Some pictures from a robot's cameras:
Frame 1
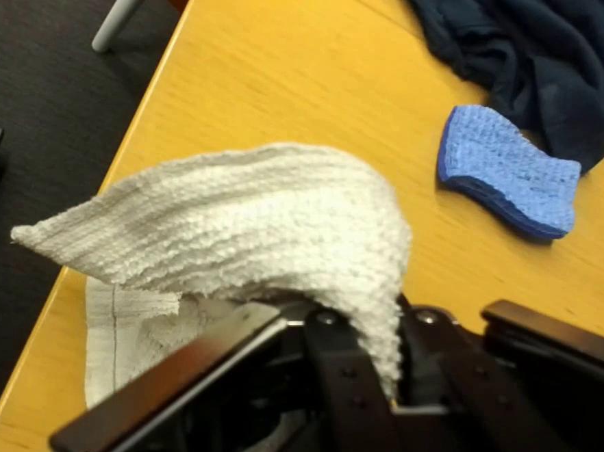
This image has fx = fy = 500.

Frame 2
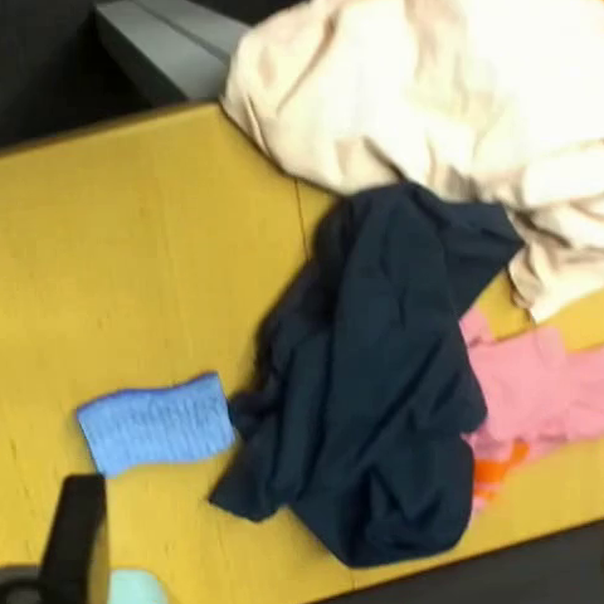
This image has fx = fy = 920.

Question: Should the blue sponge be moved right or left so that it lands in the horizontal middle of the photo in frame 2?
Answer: right

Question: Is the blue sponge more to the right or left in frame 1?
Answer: right

